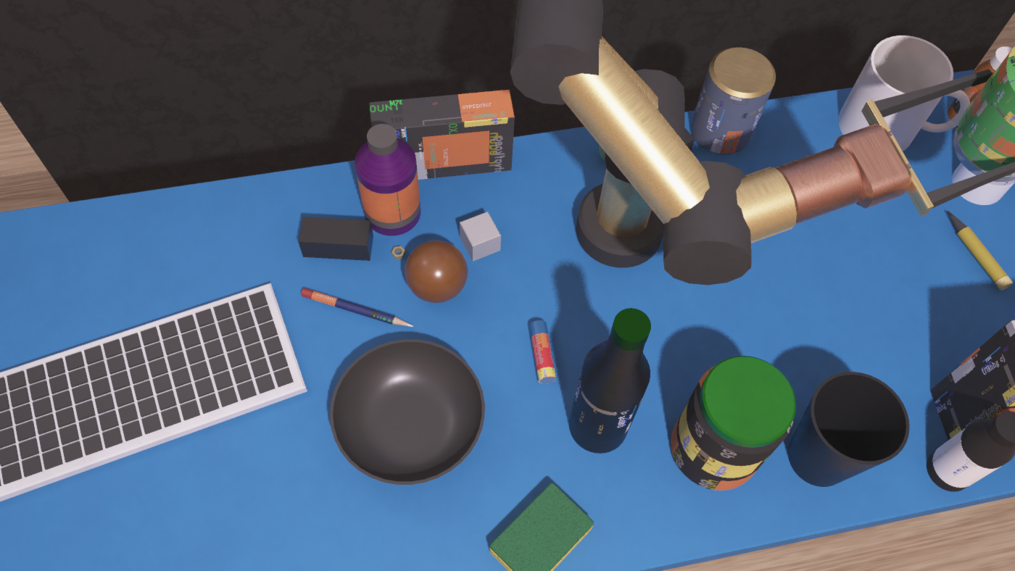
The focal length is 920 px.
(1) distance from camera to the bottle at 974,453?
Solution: 0.844 m
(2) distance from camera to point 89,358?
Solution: 0.937 m
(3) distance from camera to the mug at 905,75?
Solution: 1.107 m
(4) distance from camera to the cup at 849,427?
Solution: 0.912 m
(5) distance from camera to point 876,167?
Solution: 0.795 m
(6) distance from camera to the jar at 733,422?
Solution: 0.797 m
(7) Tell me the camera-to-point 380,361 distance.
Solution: 0.937 m
